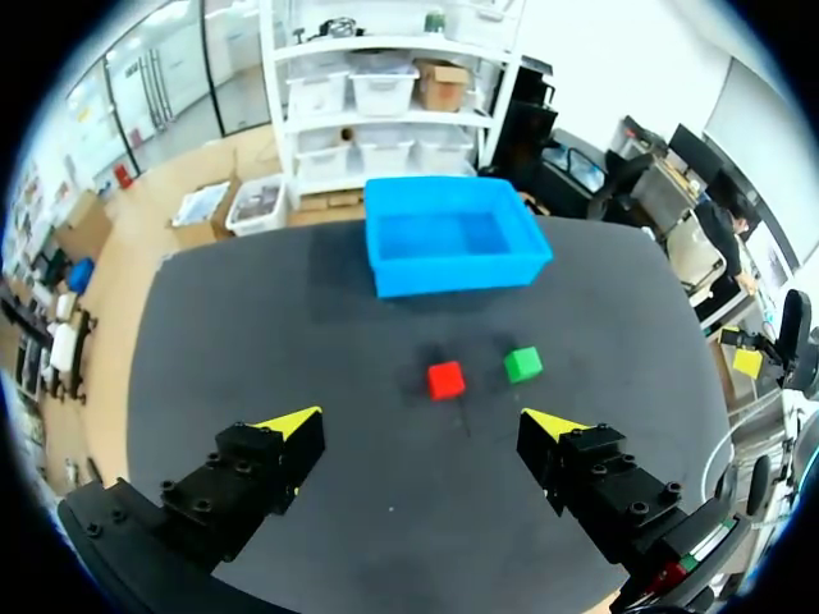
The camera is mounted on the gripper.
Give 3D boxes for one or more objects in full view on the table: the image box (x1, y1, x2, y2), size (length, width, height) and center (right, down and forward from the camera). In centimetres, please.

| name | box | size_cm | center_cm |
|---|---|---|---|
| red cube | [427, 361, 466, 400] | [3.5, 3.4, 2.8] | [3.6, 8.0, 27.5] |
| green cube | [504, 347, 543, 384] | [3.4, 3.4, 2.8] | [13.1, 7.0, 29.0] |
| blue plastic bin | [365, 177, 553, 298] | [23.1, 17.6, 7.0] | [5.7, -10.7, 36.1] |

